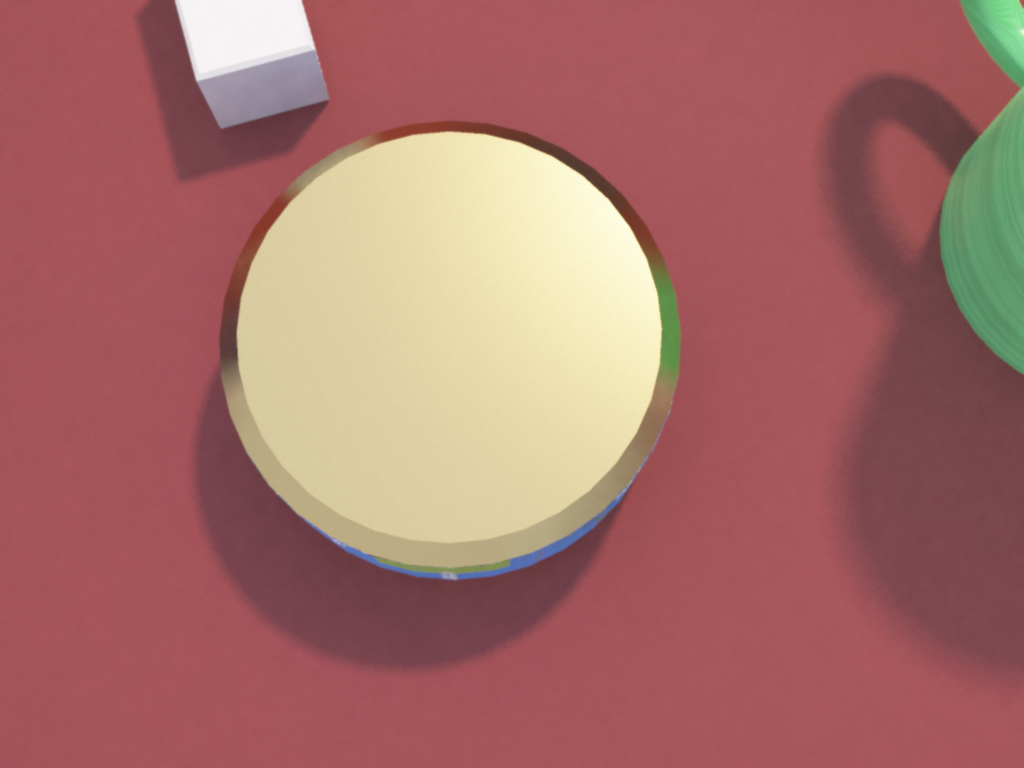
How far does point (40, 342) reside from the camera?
0.282 meters

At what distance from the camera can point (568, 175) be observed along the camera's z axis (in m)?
0.254

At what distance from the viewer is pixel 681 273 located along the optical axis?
11.28 inches

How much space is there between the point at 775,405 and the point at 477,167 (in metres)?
0.080

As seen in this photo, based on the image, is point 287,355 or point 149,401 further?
point 149,401

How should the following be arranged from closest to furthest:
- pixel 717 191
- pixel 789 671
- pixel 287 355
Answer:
pixel 287 355 → pixel 789 671 → pixel 717 191

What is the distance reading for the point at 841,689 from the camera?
0.268 meters

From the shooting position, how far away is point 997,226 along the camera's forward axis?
0.257m

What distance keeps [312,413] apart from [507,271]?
0.044 m

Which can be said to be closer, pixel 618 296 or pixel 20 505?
pixel 618 296

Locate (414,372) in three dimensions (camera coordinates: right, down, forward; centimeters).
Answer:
(-1.8, -0.2, 24.6)

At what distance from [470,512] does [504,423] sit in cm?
1.7

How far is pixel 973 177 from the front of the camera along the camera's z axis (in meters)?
0.270

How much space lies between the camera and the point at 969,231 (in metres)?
0.271

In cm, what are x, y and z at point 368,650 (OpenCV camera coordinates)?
(-2.8, 5.3, 26.9)

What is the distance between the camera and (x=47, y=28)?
0.977 ft

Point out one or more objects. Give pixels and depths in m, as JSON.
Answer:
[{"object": "can", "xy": [450, 348], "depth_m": 0.247}]

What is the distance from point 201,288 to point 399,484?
2.89 inches
